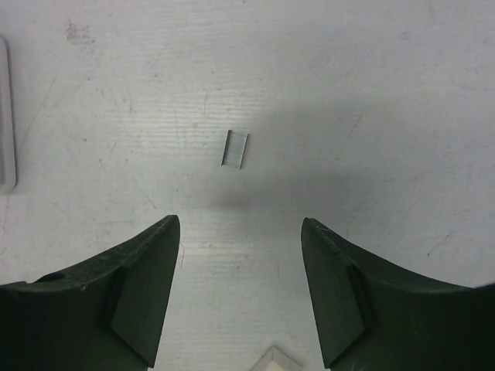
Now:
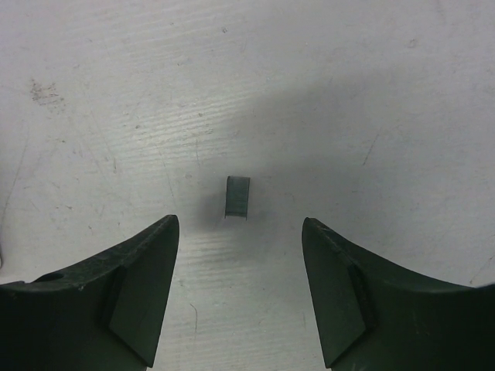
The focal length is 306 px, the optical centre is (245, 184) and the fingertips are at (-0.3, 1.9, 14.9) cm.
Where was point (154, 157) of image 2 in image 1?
[167, 104]
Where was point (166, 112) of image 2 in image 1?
[183, 66]
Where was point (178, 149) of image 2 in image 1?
[189, 100]
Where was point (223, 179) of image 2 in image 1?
[224, 132]
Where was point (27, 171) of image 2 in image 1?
[52, 101]
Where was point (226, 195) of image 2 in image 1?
[225, 147]
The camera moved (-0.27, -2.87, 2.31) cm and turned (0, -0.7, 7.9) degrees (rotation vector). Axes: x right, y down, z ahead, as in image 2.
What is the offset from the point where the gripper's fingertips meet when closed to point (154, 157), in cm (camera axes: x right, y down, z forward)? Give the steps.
Same point in image 1: (167, 104)
Lens distortion: small
With the camera's turn undone = (167, 104) rotated by (0, 0.7, -7.9) degrees = (161, 115)
Parallax in y = 115 - 157 = -42 px
Pixels from centre = 115 - 184 = -69 px
Depth = (focal length · move down - pixels from centre · move ahead) / parallax = (306 · (-2.87) - (-69) · 2.31) / (-42) = (-878.22 - (-159.39)) / (-42) = -718.83 / (-42) = 17.1 cm
Right of the camera = (x - centre x) · depth / focal length = (154 - 245) · 17.1 / 306 = -5.1 cm
Down from the camera = (y - centre y) · depth / focal length = (157 - 184) · 17.1 / 306 = -1.5 cm
From the fingertips = (right, down, depth) - fingertips = (-5.1, -1.5, 17.1) - (-0.3, 1.9, 14.9) = (-4.8, -3.4, 2.2) cm
Between the fingers? no
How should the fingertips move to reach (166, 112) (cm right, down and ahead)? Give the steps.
Same point in image 1: (183, 66)
Lens distortion: small
With the camera's turn undone = (183, 66) rotated by (0, 0.7, -7.9) degrees = (171, 76)
Parallax in y = 76 - 112 = -36 px
Pixels from centre = 76 - 184 = -108 px
Depth = (focal length · move down - pixels from centre · move ahead) / parallax = (306 · (-2.87) - (-108) · 2.31) / (-36) = (-878.22 - (-249.48)) / (-36) = -628.74 / (-36) = 17.5 cm
Right of the camera = (x - centre x) · depth / focal length = (166 - 245) · 17.5 / 306 = -4.5 cm
Down from the camera = (y - centre y) · depth / focal length = (112 - 184) · 17.5 / 306 = -4.1 cm
From the fingertips = (right, down, depth) - fingertips = (-4.5, -4.1, 17.5) - (-0.3, 1.9, 14.9) = (-4.2, -6.0, 2.6) cm
Between the fingers? no
